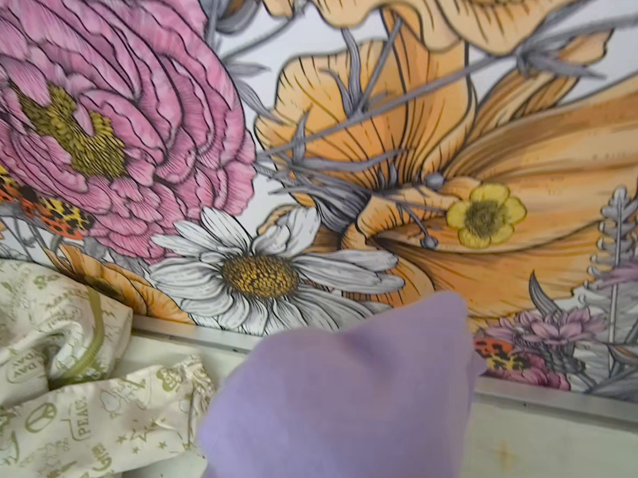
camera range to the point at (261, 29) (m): 0.246
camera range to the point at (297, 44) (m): 0.248
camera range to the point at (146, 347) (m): 0.521
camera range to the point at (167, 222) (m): 0.404
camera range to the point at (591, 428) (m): 0.414
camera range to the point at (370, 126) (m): 0.274
